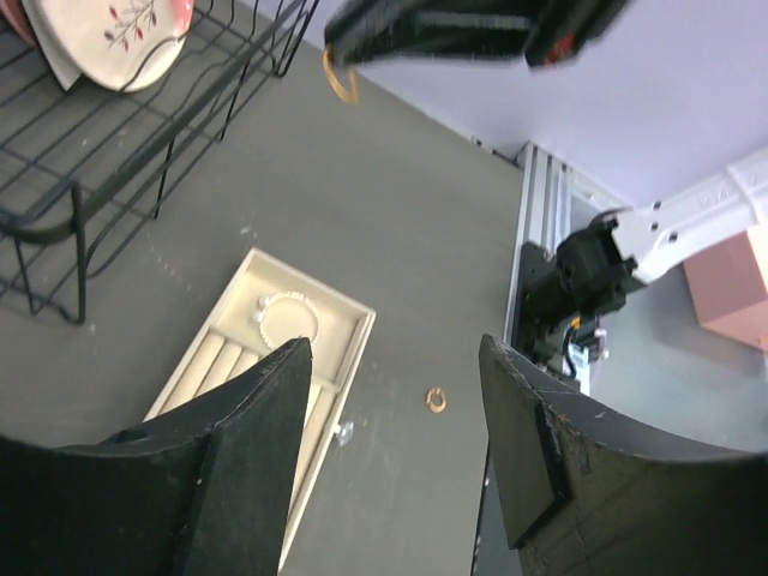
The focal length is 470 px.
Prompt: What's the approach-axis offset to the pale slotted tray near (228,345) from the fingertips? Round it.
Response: 14 centimetres.

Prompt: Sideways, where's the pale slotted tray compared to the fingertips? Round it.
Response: That's 14 centimetres to the left.

